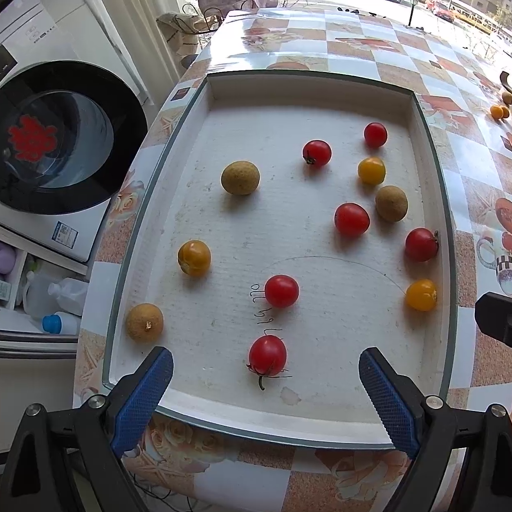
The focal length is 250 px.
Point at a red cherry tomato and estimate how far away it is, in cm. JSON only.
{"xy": [282, 288], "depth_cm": 14.6}
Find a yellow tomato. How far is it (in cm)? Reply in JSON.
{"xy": [421, 294], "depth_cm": 13.7}
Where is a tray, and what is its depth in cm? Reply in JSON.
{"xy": [259, 117], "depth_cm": 20.3}
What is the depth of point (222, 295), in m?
0.166
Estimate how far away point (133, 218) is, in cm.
19.7
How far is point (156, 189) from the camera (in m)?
0.166
